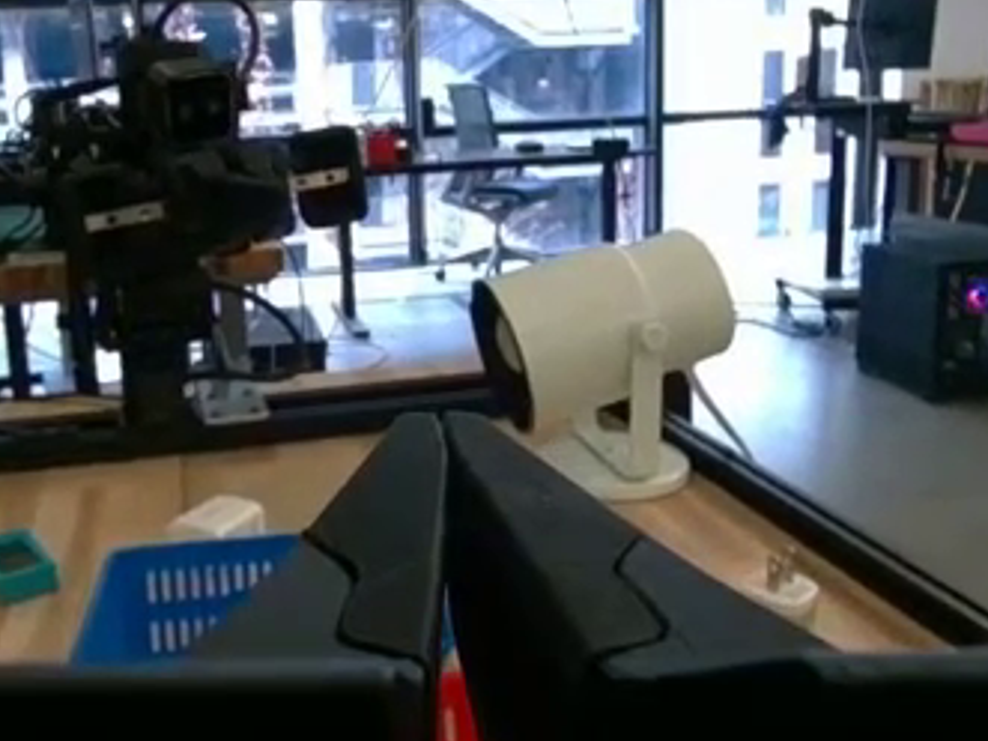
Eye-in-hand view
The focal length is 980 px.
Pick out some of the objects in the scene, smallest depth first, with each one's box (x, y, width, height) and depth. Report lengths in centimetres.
- small white object: [746, 550, 75, 77], 44.7 cm
- blue plastic basket: [69, 535, 229, 131], 47.1 cm
- small white object: [167, 496, 99, 45], 57.7 cm
- office chair: [436, 84, 122, 197], 429.7 cm

